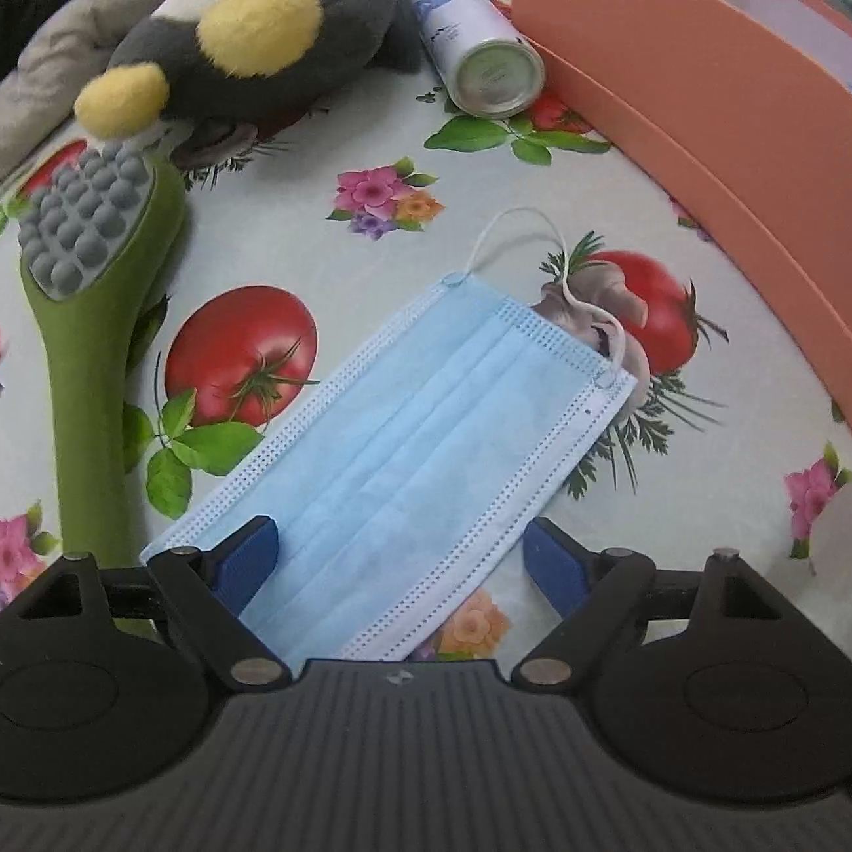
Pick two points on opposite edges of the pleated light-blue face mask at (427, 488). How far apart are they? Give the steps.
Physical size ≈ 9.3 cm
Edges: (325, 381), (497, 562)
Size in pixels = √((497 - 325)² + (562 - 381)²) = 250 px
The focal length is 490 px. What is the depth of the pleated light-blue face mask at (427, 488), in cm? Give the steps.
Depth = focal length · physical size / size in pixels = 490 · 9.3 / 250 = 18.2 cm
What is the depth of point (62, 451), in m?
0.155
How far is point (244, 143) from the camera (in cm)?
25.8
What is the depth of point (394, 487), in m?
0.171
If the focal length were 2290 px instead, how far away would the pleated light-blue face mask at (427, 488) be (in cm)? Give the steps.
Depth = focal length · physical size / size in pixels = 2290 · 9.3 / 250 = 85.2 cm
